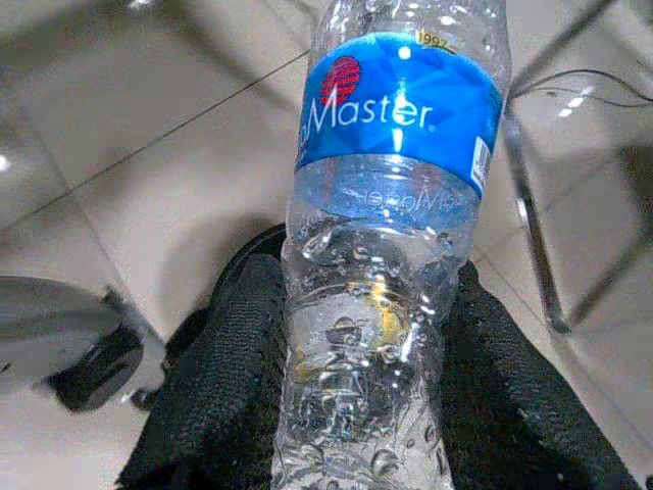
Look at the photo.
Is the separation between the blue label seen at x=403, y=110 and the camera under 0.1 meters? yes
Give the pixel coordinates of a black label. not visible
Can you tell if the surface at x=261, y=288 is closer to the camera than the surface at x=98, y=234? yes
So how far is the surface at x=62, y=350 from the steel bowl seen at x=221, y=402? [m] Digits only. not in view
